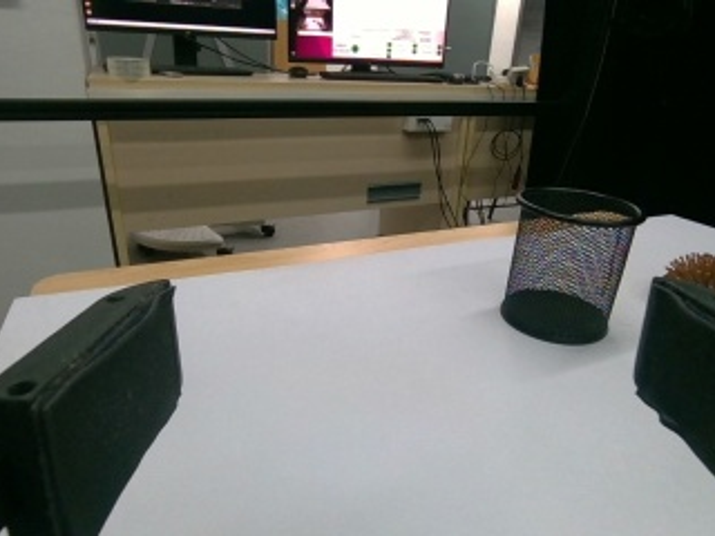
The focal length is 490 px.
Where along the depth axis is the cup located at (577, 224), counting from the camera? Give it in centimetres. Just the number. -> 32.4
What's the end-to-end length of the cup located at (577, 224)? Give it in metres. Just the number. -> 0.126
